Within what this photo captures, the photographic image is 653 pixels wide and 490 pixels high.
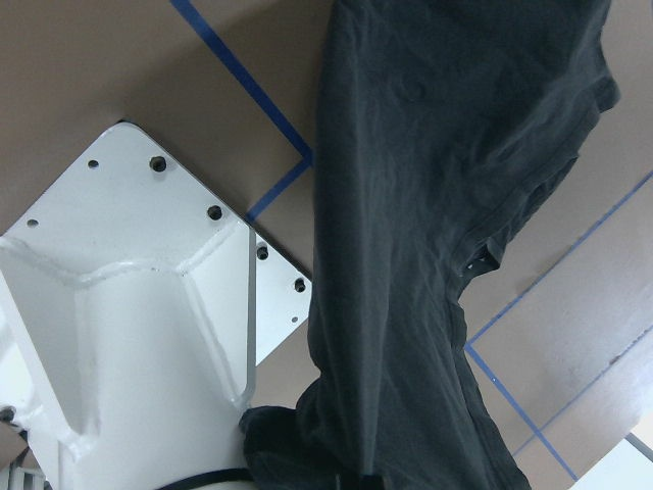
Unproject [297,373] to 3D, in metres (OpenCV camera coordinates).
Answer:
(-0.034, 0.143, 0.541)

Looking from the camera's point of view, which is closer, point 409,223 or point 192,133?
point 192,133

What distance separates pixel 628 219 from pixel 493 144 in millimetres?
367

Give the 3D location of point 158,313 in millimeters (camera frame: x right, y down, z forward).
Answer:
(-121, 47, 340)

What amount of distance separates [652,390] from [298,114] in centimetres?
114.2

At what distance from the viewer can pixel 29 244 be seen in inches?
13.42

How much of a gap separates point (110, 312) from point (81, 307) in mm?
27

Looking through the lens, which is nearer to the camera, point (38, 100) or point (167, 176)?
point (38, 100)

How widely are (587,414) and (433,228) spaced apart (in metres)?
0.766

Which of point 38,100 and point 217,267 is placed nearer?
point 38,100

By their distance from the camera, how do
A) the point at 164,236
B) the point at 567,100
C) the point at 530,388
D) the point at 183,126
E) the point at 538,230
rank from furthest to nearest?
the point at 530,388 → the point at 538,230 → the point at 567,100 → the point at 164,236 → the point at 183,126

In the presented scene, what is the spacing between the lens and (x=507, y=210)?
52.4 cm

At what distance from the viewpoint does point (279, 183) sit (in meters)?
0.414

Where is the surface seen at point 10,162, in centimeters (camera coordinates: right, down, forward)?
(-21.2, -5.7, 31.7)

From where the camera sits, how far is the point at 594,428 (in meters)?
1.049

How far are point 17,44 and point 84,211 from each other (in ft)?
0.376

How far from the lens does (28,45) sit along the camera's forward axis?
291 millimetres

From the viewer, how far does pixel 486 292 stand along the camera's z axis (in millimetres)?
628

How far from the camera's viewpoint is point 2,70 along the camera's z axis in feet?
0.957

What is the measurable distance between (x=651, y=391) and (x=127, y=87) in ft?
4.138

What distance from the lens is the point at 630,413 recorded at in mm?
1109

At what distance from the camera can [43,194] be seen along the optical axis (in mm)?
331

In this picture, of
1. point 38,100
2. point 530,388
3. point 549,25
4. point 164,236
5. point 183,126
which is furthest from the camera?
point 530,388
